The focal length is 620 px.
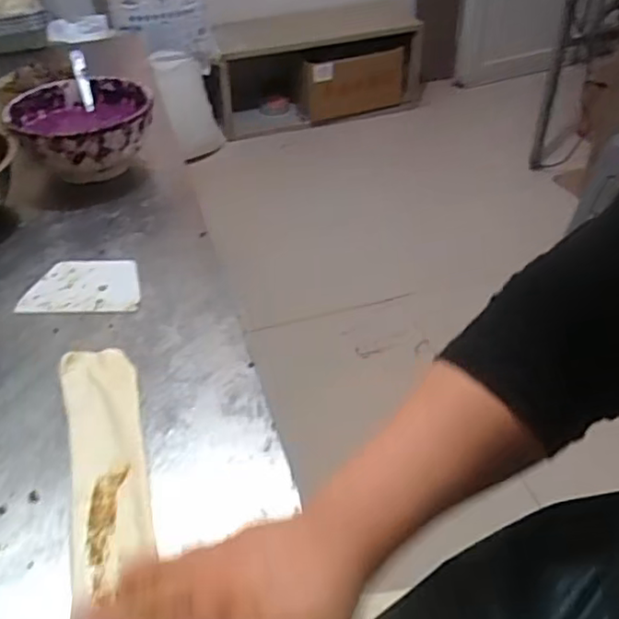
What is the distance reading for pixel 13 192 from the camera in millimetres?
732

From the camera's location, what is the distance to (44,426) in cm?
46.8

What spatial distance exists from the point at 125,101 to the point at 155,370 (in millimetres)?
459

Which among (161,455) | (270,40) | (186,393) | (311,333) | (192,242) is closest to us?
(161,455)

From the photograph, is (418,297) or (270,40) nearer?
(418,297)

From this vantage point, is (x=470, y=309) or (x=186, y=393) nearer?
(x=186, y=393)

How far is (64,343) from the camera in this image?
0.536m

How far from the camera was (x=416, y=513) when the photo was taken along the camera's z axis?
0.350 meters

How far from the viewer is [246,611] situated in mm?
323

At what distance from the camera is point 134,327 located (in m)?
0.554

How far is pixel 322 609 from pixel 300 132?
2.736 meters

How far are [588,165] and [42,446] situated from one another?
2.336 m

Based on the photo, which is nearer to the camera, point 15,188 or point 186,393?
point 186,393

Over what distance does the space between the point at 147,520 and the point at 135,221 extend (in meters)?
0.374

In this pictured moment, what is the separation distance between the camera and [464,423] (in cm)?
36.5

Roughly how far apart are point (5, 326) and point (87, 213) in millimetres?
196

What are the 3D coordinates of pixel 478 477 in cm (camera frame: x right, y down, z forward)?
(9.2, 9.2, 36.1)

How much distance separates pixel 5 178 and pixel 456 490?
556 millimetres

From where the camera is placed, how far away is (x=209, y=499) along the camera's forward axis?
0.417 m

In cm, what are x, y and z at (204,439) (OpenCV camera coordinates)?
(-7.7, 9.4, 45.3)

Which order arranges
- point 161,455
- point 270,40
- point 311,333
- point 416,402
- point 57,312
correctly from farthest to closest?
point 270,40
point 311,333
point 57,312
point 161,455
point 416,402

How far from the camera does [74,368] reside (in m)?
0.502

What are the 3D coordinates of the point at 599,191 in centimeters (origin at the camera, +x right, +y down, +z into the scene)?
(75.4, -31.4, 168.3)
